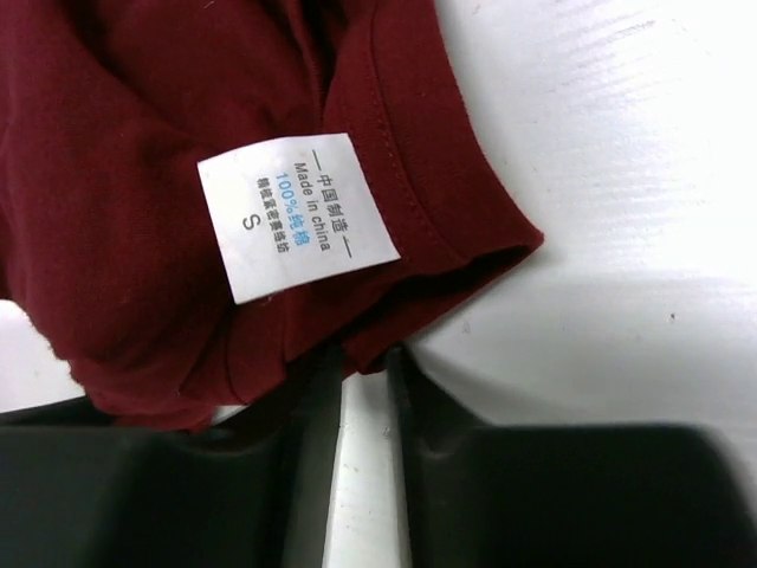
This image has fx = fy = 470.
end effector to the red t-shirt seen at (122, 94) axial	4cm.
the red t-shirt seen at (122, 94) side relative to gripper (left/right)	Left.
